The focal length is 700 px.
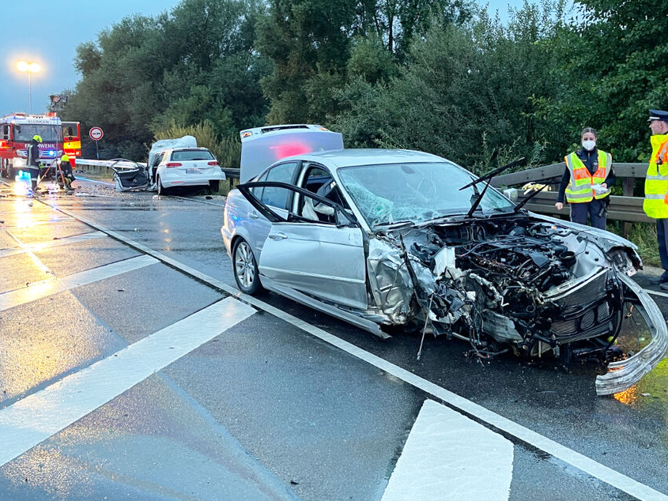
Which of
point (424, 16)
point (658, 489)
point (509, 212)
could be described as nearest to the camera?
point (658, 489)

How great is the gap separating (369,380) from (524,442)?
52.7 inches

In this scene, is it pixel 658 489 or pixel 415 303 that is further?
pixel 415 303

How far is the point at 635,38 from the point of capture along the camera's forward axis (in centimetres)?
1165

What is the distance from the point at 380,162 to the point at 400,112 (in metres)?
10.4

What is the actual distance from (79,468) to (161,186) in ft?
66.8

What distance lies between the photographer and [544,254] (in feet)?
16.3

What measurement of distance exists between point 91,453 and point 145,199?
18.6m

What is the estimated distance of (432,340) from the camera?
5795 mm

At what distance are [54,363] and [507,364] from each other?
3434mm

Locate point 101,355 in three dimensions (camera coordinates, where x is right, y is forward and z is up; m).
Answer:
(-1.85, 5.55, -0.84)

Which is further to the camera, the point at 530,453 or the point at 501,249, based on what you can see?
the point at 501,249

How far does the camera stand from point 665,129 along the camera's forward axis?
7703mm

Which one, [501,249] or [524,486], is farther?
[501,249]

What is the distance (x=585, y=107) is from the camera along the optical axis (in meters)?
12.6

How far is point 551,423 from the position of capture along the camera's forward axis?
4.08 m

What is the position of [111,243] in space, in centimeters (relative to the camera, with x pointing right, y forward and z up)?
(-374, 1174, 11)

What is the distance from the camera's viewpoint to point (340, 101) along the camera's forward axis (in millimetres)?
25265

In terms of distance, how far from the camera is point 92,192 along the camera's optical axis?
2486cm

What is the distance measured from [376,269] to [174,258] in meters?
5.57

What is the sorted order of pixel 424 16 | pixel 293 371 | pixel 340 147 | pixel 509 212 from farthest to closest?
pixel 424 16 > pixel 340 147 > pixel 509 212 > pixel 293 371

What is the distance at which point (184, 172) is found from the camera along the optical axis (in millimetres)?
22605

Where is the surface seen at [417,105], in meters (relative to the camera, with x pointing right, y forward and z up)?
(1.88, 15.80, 3.29)
